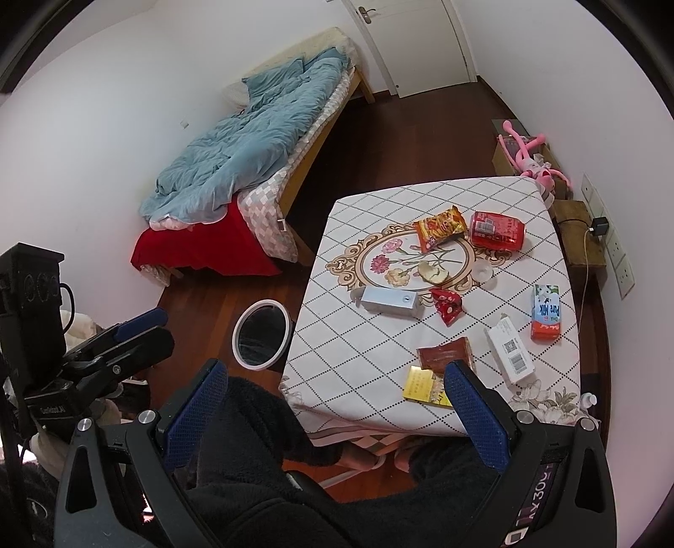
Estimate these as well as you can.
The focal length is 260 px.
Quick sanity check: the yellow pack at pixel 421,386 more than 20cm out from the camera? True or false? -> True.
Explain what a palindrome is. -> A palindrome is a word or phrase that reads the same forwards and backwards, such as "level".
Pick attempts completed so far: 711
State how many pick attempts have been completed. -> 711 pick attempts
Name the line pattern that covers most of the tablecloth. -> Diamond grid of dark lines
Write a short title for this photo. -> Snacks on a Bedroom Table
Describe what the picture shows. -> A wide-angle view of a bedroom shows someone seated at a cloth-covered table with snacks, boxes and a red can on it, with gripper jaws in the foreground and a bed behind.
